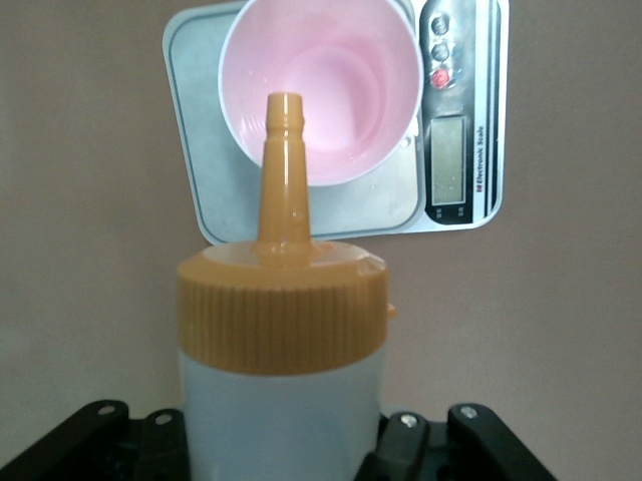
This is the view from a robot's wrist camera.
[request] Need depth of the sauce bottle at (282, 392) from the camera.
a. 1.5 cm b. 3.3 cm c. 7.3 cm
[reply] c
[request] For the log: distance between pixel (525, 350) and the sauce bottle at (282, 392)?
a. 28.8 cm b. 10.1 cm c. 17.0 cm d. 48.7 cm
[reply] a
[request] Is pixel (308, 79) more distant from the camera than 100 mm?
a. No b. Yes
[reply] b
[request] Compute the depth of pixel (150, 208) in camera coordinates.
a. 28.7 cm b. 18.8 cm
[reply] a
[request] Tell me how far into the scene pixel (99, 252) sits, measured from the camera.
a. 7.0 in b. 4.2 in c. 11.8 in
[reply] c
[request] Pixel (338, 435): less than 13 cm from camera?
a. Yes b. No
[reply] a
